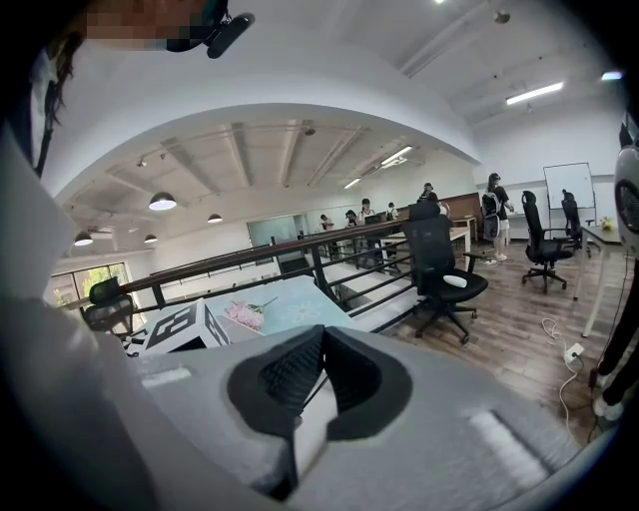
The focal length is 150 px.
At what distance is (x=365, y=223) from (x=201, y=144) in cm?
411.3

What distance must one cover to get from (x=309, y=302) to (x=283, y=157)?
4947 mm

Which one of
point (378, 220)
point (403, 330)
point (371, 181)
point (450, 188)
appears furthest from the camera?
point (371, 181)

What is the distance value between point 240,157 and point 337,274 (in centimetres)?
404.8

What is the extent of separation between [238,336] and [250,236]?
5695 mm

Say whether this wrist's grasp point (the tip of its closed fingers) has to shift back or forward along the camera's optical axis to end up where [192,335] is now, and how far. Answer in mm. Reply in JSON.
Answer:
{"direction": "back", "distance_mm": 19}

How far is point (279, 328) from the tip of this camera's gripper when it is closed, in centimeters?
42.1

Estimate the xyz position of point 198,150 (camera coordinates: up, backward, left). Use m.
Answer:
(2.434, -2.626, 3.030)

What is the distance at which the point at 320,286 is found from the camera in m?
1.21

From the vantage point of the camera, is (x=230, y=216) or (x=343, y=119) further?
(x=230, y=216)

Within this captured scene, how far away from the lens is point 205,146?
8.555ft

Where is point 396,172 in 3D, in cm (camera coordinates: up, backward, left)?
(300.7, -508.5, -281.5)

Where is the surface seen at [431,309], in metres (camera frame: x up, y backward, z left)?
(-0.630, -1.341, -1.149)

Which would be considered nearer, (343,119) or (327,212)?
(343,119)

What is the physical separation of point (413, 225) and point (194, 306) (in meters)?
1.60

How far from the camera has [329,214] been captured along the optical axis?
20.284 ft

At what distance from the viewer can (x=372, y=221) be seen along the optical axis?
2614mm

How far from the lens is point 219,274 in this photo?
4.71m

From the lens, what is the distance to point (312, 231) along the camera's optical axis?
599.2 centimetres

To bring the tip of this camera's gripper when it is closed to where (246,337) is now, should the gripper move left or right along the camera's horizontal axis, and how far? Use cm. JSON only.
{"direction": "left", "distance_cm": 18.3}

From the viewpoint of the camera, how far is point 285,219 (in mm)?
5718

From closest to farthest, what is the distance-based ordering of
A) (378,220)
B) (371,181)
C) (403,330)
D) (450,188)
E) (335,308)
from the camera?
1. (335,308)
2. (403,330)
3. (378,220)
4. (450,188)
5. (371,181)

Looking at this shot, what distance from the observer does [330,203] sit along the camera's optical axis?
20.271 feet

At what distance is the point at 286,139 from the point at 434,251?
408.9 cm

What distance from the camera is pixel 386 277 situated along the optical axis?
2440mm

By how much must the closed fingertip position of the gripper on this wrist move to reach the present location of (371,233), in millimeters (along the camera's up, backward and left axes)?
(216, -1257, -459)

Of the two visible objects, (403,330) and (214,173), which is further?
(214,173)
